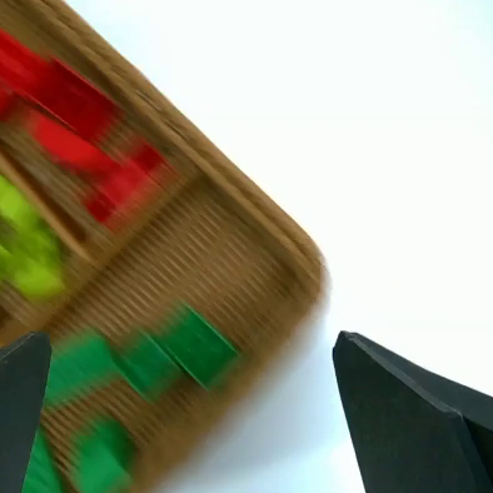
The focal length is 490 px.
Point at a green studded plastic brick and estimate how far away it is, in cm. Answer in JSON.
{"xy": [105, 449], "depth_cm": 30.6}
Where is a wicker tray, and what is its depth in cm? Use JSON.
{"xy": [210, 245], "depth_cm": 34.5}
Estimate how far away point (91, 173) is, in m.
0.336
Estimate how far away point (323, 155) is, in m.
0.343
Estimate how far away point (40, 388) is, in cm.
14.1
